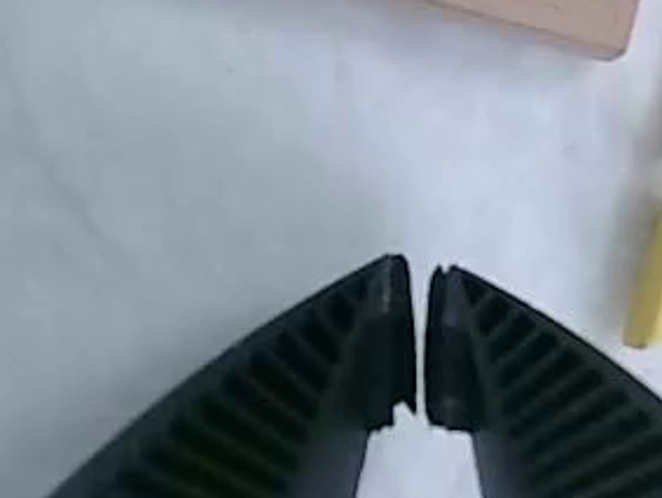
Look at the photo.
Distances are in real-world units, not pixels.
1. The point at column 506, row 17 from the point at column 412, row 127, distance?
about 2.0 centimetres
2. Estimate the distance between the camera and the point at column 461, row 202.
about 14.8 centimetres
3. Where along the depth axis is the point at column 536, row 218, counting from the camera?
about 14.8 centimetres
4. From where this photo was taken, how far away is the point at column 506, row 17?
about 14.0 centimetres
5. Find the distance between the point at column 200, row 75 and the camera.
about 14.4 centimetres
6. From the camera, how far is the point at column 649, row 54?
about 14.9 centimetres
7. Give me the range from the camera to the point at column 412, row 127.
about 14.6 centimetres
8. What distance is the point at column 314, row 150 from the camera at?
about 14.6 centimetres
